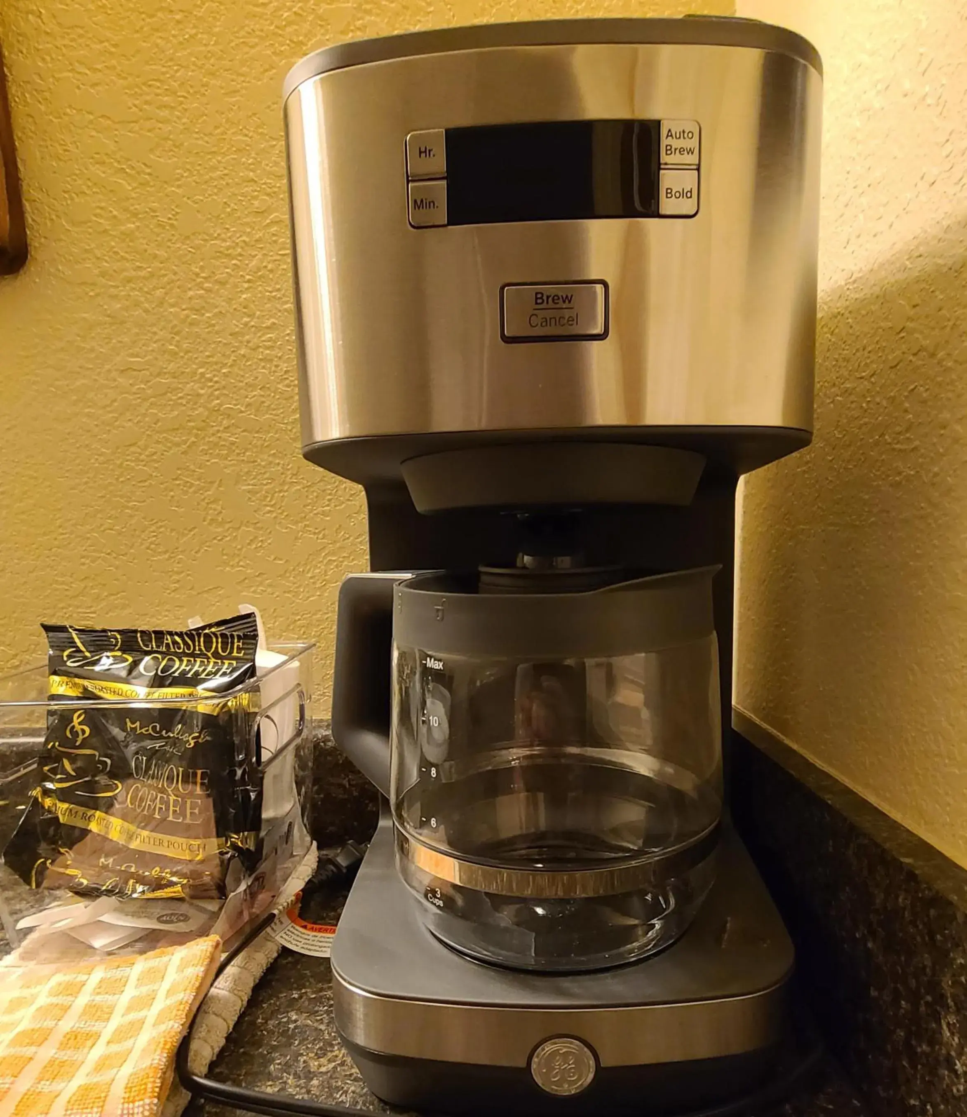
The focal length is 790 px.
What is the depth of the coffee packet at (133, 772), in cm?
55.4
